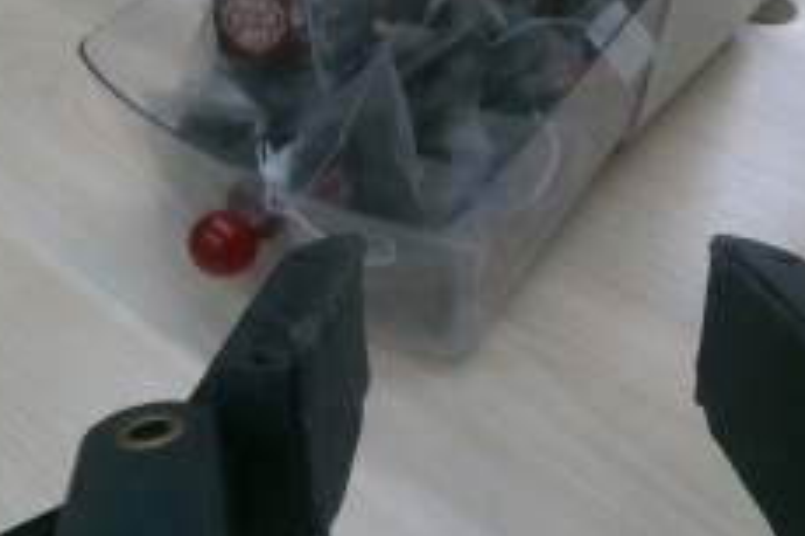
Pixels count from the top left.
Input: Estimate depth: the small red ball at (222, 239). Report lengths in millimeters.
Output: roughly 189 millimeters
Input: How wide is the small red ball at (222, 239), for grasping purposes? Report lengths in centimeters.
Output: roughly 1.6 centimeters
